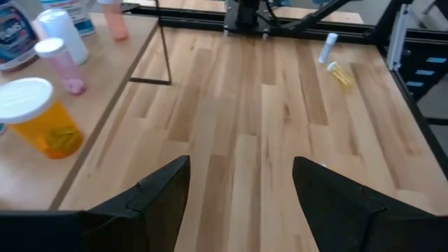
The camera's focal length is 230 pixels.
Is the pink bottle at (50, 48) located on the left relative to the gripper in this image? yes
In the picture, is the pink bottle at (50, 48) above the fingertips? yes
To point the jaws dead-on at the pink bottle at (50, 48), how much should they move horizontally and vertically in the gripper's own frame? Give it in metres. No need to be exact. left: 0.19 metres and up: 0.05 metres
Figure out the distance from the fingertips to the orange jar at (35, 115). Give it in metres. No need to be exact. 0.17 metres
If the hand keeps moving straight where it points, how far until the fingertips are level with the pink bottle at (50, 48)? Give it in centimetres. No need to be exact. 14 centimetres
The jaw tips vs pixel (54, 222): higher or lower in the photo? higher
